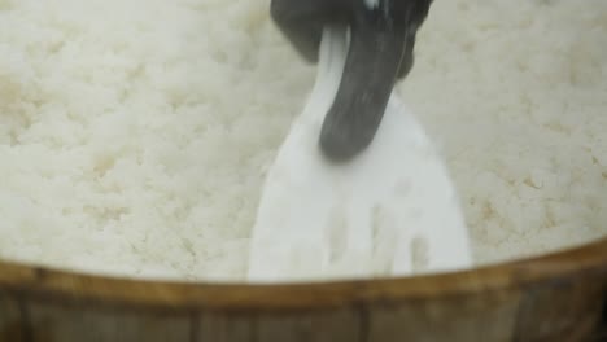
1. Jaw opening for the white rice paddle? (Unit: centimeters) Roughly is fine. Format: JSON
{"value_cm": 10}
2. depth from camera for the white rice paddle
(Unit: centimeters) Roughly is fine. Format: JSON
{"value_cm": 70}
